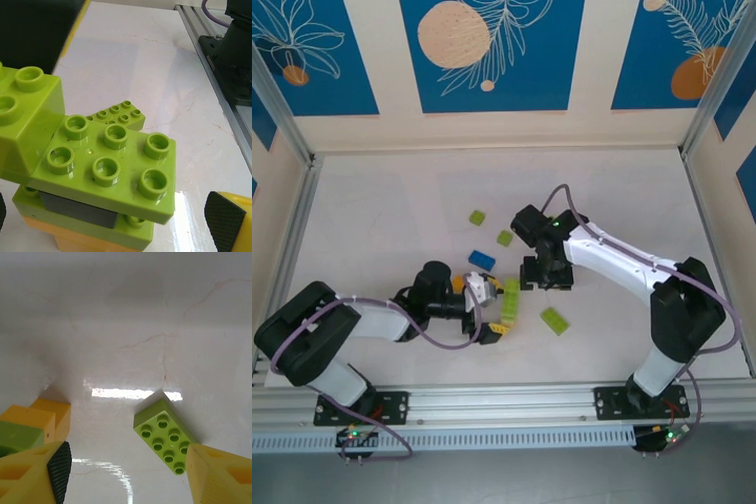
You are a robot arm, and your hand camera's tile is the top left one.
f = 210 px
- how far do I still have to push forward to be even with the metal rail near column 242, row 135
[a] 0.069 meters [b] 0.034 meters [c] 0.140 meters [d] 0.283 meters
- c
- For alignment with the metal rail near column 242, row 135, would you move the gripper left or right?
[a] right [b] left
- a
